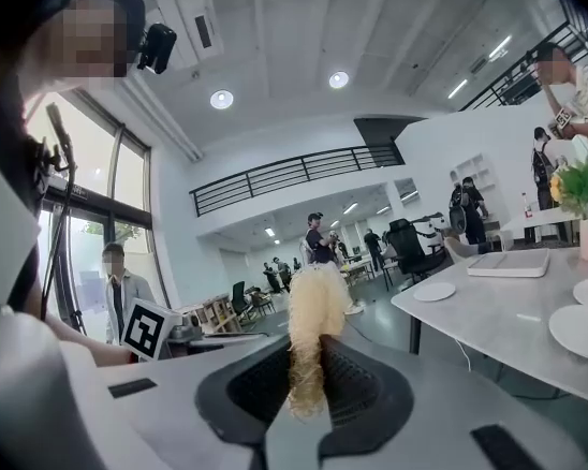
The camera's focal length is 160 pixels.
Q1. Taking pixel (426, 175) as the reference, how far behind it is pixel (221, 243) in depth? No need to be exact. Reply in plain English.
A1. It's 1.4 m deeper.

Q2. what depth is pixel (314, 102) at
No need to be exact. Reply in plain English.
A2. Estimated at 3.8 m.

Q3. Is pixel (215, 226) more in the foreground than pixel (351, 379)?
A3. no

